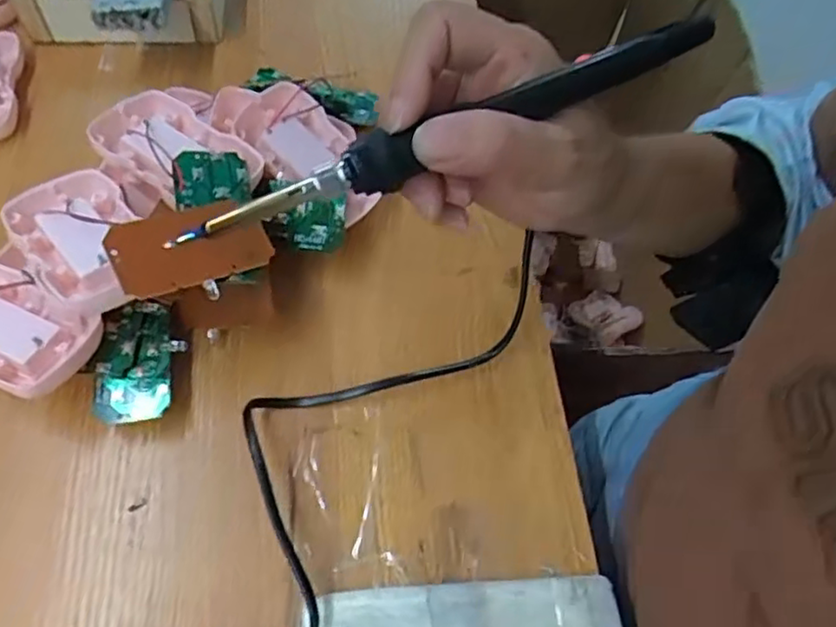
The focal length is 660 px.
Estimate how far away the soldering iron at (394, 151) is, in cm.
23.5
